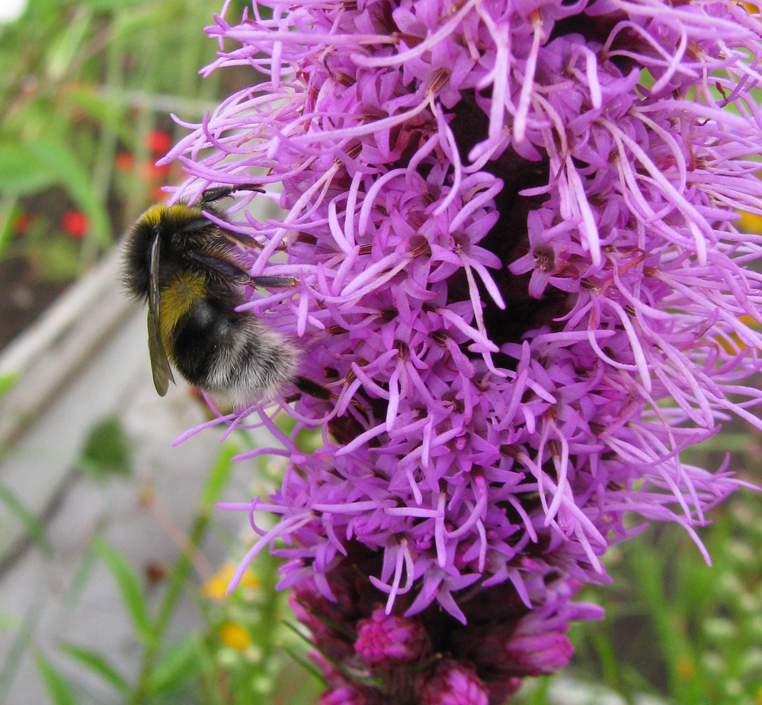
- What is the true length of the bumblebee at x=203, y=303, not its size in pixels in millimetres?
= 17
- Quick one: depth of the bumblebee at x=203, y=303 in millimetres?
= 90
